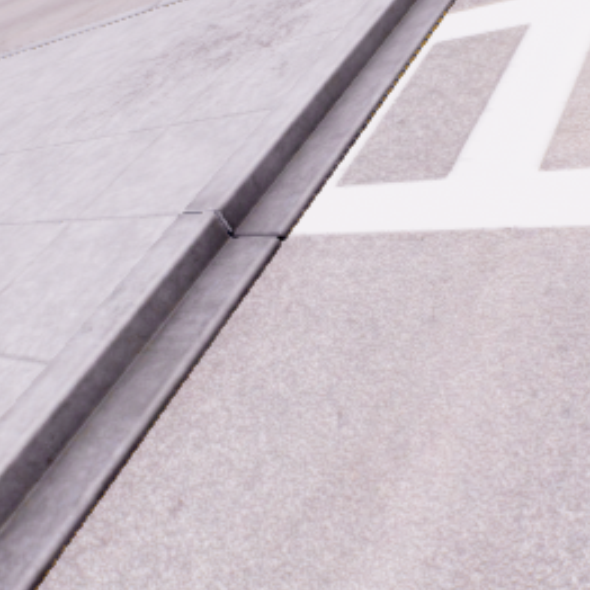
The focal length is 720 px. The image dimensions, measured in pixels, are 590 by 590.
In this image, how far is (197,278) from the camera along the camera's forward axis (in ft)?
14.7

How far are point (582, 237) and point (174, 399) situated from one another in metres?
2.18

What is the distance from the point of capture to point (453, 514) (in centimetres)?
263

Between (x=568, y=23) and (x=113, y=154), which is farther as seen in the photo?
(x=113, y=154)

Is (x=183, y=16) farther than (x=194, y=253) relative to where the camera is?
Yes

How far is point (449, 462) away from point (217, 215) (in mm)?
2408

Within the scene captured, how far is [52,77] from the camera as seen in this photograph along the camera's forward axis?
10095mm

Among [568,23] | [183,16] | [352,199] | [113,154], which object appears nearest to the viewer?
[352,199]

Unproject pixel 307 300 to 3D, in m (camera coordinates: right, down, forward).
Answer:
(0.08, 0.01, 3.93)

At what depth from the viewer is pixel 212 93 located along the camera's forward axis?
6391mm

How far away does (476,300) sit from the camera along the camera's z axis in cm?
331

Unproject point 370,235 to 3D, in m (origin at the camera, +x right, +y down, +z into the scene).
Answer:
(0.44, -0.36, 4.09)

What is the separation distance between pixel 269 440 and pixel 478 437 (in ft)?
3.19

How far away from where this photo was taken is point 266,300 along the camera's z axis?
4114mm

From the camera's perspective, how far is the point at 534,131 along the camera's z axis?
13.3ft

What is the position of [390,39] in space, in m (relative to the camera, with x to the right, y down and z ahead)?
(0.83, -2.22, 5.93)

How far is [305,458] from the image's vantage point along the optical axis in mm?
3154

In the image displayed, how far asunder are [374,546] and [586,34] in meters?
3.65

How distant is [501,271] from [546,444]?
38.6 inches

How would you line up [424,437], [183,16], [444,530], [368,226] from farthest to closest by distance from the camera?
[183,16], [368,226], [424,437], [444,530]

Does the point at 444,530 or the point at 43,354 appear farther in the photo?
the point at 43,354

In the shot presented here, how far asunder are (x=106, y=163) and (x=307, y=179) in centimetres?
230

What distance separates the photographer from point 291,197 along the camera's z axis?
470cm
